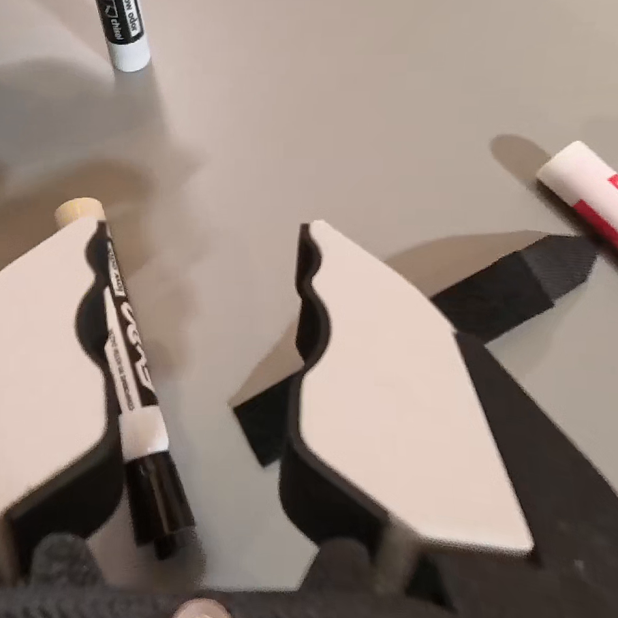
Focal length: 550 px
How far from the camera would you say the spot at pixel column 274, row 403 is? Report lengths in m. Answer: 0.184
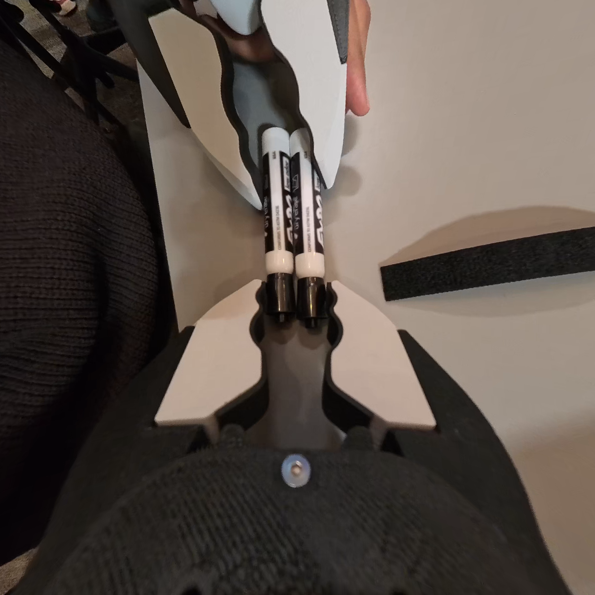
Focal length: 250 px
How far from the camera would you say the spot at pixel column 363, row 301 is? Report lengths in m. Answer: 0.112
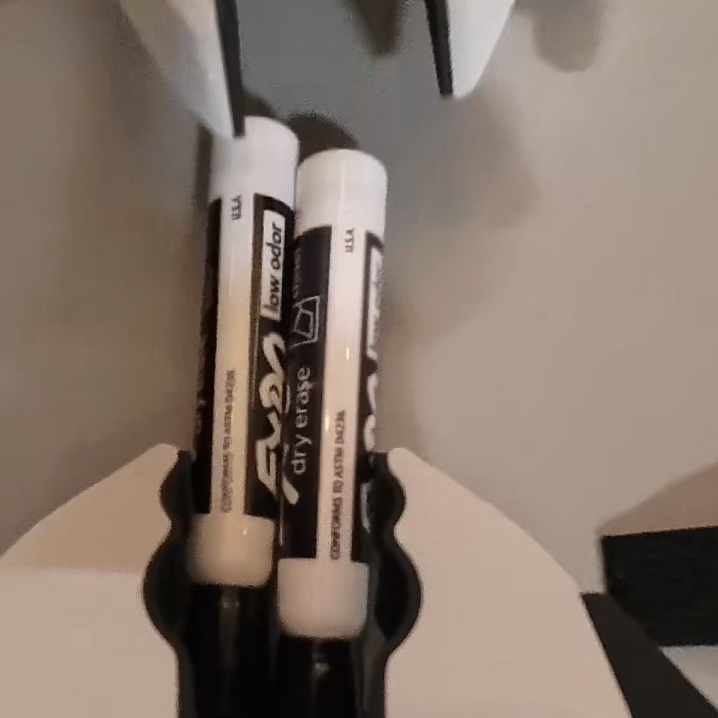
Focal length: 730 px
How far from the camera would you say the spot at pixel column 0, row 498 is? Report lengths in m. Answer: 0.150
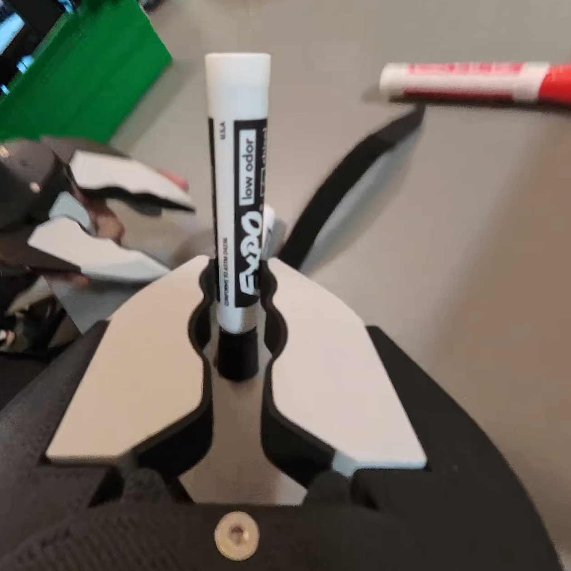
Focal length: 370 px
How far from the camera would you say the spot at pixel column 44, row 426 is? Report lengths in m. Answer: 0.063
